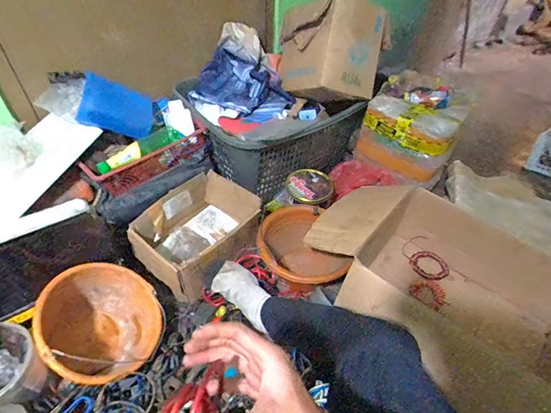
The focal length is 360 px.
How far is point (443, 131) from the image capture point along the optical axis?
1.007 m

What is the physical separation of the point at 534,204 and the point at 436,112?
1.667 ft

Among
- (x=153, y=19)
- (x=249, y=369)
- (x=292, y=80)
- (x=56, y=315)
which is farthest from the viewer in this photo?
(x=292, y=80)

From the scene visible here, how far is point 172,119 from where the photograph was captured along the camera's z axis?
1046 mm

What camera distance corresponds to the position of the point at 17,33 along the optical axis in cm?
84.1

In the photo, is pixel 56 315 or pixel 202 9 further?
pixel 202 9

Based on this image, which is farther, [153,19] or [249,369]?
[153,19]

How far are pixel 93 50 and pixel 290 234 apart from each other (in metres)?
0.762

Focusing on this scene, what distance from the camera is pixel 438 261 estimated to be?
1.044 metres

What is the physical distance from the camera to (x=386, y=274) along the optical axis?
1.058 meters

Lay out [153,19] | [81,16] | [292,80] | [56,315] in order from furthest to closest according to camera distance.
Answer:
[292,80]
[153,19]
[81,16]
[56,315]

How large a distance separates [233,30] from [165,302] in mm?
855

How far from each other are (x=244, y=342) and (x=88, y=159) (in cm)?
76.5

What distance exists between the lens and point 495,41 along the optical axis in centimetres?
222.8

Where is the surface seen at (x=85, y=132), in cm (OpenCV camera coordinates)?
(-49.2, -19.1, 92.3)

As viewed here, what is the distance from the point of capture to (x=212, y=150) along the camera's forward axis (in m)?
1.035

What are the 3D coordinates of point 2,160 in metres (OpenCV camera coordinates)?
(-0.603, -0.102, 0.789)

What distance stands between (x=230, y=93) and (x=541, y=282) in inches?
41.03

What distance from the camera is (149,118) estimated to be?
93.9 centimetres

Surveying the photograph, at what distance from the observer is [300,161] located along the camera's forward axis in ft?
3.597

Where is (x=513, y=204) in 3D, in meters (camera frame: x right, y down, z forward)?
(0.788, -0.006, 1.182)

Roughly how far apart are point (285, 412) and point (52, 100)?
34.78 inches
